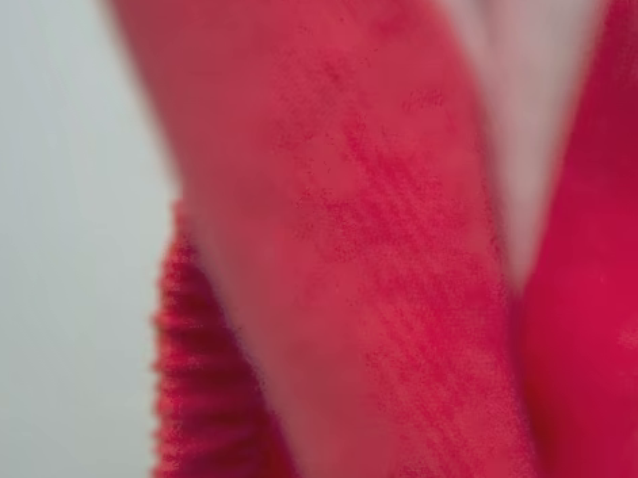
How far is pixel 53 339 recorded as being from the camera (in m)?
0.676

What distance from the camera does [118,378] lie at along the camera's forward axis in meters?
0.717

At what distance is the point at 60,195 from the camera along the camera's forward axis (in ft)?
2.183

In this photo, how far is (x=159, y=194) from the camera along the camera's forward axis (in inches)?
28.10

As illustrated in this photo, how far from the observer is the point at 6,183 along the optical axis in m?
0.635

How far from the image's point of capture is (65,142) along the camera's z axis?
663mm

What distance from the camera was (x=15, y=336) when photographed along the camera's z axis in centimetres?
65.5

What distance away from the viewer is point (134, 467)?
73.3cm

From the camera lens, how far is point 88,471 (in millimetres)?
710
